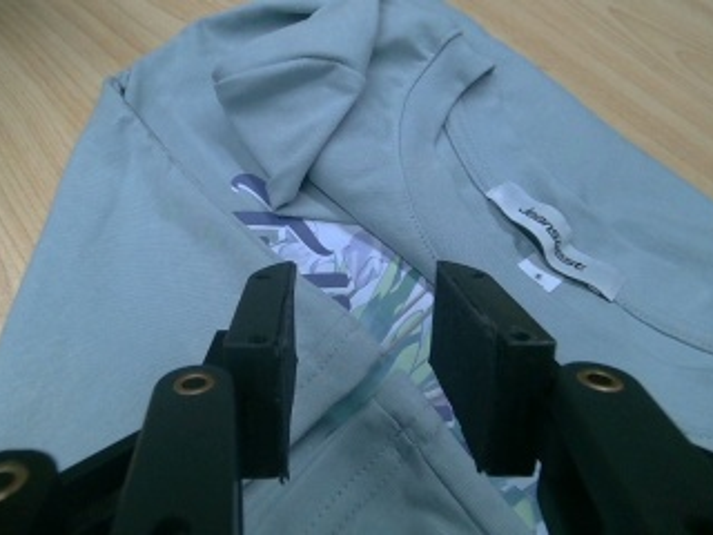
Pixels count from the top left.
how far the surface at column 65, row 221 from the surface at column 391, row 148
Measure in cm.
~11.7 centimeters

For this image, determine the depth of the shirt @ column 125, row 290. Measure in cm.
~15.3 centimeters

Depth estimate for the surface at column 391, row 148, please. Measure in cm.
~17.2 centimeters

Quick one: the surface at column 651, row 146 or the surface at column 460, row 493, which is farther out from the camera?
the surface at column 651, row 146

